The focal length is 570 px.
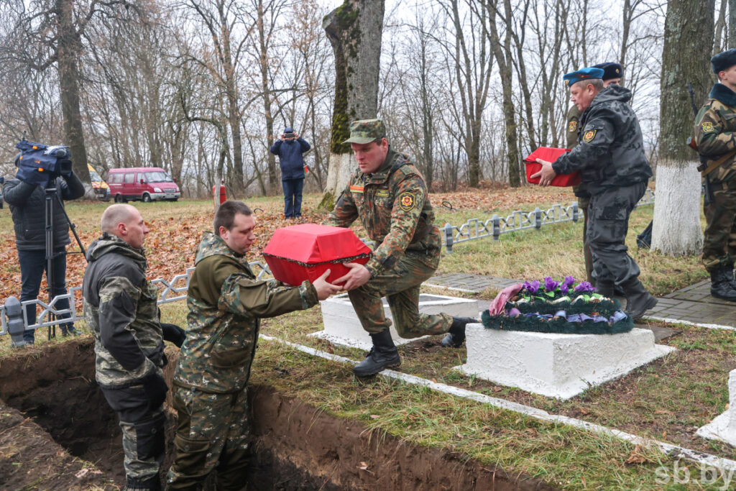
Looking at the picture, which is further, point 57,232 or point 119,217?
point 57,232

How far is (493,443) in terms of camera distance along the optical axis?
2.85m

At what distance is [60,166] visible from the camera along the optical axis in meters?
5.39

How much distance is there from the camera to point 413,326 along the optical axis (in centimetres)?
414

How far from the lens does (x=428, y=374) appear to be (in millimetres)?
4000

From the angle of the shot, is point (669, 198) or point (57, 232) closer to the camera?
point (57, 232)

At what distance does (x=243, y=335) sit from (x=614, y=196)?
3211 millimetres

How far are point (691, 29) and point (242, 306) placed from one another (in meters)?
7.09

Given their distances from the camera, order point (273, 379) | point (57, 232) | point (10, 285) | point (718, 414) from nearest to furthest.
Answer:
point (718, 414) < point (273, 379) < point (57, 232) < point (10, 285)

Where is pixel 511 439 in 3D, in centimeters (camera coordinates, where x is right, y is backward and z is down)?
(72, -287, 98)

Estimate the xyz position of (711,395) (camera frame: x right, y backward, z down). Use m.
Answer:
(2.02, -3.33, 0.88)

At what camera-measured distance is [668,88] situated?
748cm

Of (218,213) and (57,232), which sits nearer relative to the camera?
(218,213)

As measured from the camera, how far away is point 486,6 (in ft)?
78.8

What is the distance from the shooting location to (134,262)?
3482 millimetres

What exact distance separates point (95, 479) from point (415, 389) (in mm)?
2038

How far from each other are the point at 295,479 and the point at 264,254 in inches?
58.3

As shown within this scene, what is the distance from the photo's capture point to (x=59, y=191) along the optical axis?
218 inches

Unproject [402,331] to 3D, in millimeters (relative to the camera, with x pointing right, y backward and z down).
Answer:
(252, -4191, 632)

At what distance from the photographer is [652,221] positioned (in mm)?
7840

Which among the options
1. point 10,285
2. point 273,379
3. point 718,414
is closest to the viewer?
point 718,414

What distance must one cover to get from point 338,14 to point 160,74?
766 inches

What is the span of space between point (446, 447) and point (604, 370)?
1.46 m
